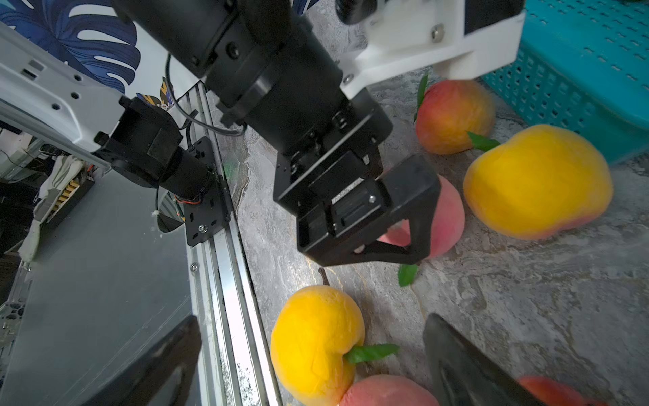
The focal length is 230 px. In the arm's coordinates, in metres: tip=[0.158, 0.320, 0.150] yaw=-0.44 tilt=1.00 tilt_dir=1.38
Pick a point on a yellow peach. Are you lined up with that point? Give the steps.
Yellow peach: pixel (315, 337)
Where the gripper would land if lowered straight down: (361, 329)
Error right in the picture ≈ -0.027 m
Error up in the picture ≈ -0.005 m
Picture right, in the arm's axes = (cos(yaw), sin(yaw)) = (cos(-0.44), sin(-0.44)) = (0.905, -0.426)
Picture up, in the arm's axes = (-sin(yaw), cos(yaw)) = (0.426, 0.905)
Move = error right × picture right + error up × picture up = -0.027 × (0.905, -0.426) + (-0.005) × (0.426, 0.905) = (-0.027, 0.007) m
New position = tip + move = (0.158, 0.320) + (-0.027, 0.007) = (0.131, 0.327) m
Distance to move = √((-0.027)² + 0.007²) = 0.028 m
Lined up (within 0.02 m)? 0.028 ≥ 0.02, so no
